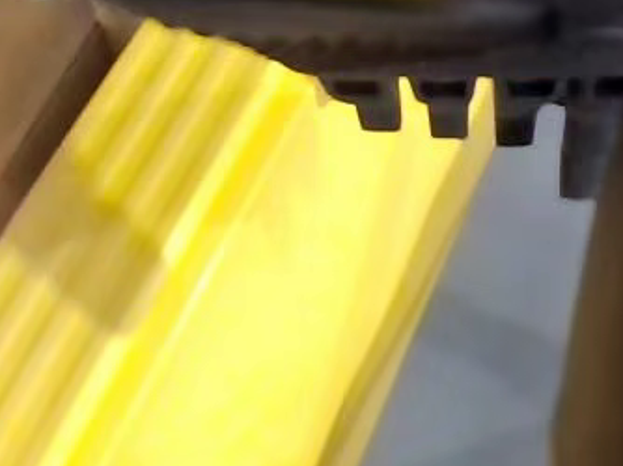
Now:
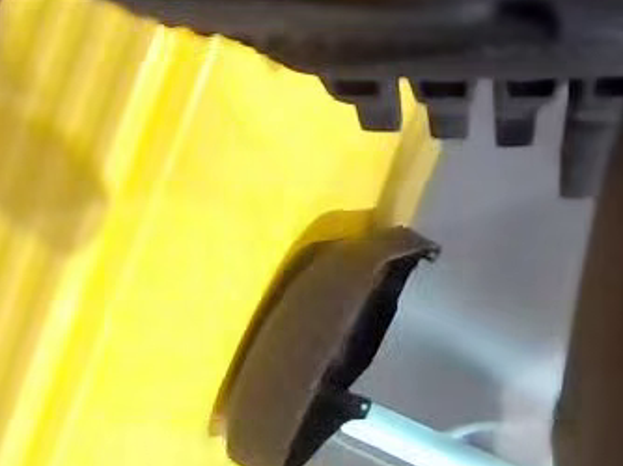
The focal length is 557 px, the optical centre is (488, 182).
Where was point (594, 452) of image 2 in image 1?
on the gripper
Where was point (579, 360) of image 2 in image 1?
on the gripper
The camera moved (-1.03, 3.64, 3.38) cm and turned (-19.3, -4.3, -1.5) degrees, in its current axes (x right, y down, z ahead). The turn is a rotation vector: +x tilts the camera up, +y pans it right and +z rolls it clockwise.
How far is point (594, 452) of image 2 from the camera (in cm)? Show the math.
In image 1: it moves with the camera, so can't triangulate
Estimated depth ~ 6.2 cm
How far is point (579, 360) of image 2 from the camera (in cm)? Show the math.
In image 1: it moves with the camera, so can't triangulate
Estimated depth ~ 6.7 cm
